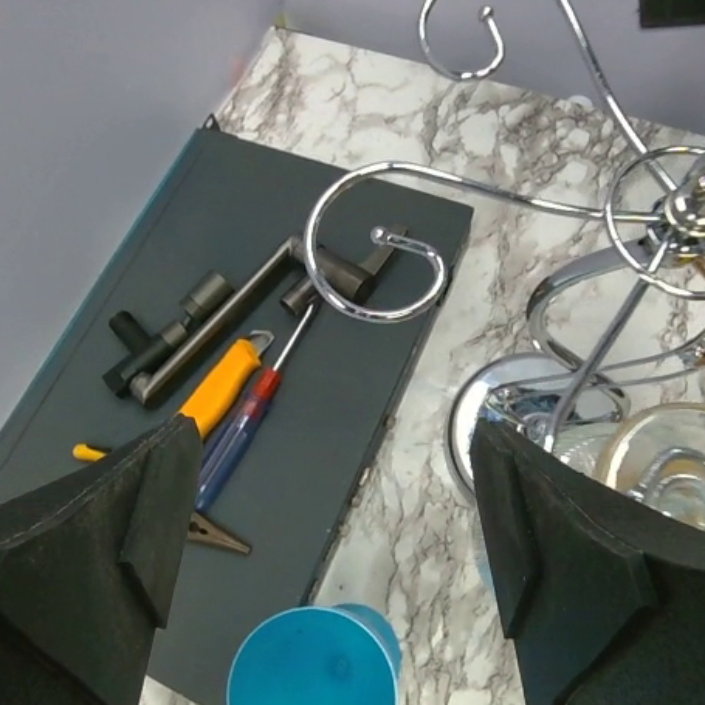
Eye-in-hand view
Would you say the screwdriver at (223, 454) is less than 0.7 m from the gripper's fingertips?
Yep
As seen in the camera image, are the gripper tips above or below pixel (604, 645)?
Above
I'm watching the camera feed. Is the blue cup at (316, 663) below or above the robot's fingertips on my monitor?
Below
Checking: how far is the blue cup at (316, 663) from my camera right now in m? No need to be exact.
0.38 m
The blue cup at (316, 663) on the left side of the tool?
Yep
